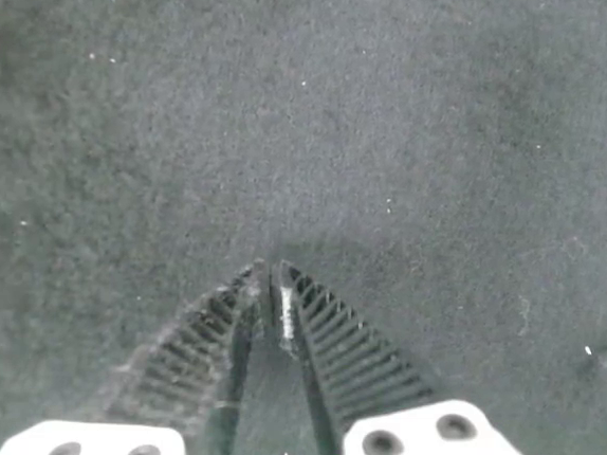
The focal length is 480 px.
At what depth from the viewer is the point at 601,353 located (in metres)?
0.164

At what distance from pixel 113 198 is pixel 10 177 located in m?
0.023

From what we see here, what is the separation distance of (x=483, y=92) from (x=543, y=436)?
0.381 feet

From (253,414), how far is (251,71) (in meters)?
0.092

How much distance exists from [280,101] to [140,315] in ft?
0.221

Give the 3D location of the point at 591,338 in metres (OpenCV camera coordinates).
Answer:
(0.100, 0.038, 0.162)

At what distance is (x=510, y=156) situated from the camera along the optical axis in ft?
0.495

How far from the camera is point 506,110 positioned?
15.0cm

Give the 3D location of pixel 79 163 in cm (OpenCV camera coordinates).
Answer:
(-5.4, -1.6, 11.9)

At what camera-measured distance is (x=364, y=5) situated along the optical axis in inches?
5.34

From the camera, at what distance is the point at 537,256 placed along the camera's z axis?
15.5cm

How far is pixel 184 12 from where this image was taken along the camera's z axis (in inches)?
4.84

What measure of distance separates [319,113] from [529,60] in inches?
2.90

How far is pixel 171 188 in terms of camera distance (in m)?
0.124

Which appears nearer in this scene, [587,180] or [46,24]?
[46,24]

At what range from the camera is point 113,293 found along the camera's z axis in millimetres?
122

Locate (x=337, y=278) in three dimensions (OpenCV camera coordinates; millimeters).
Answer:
(10, 15, 138)

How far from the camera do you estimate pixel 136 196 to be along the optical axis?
122 millimetres

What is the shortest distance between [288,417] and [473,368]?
61mm
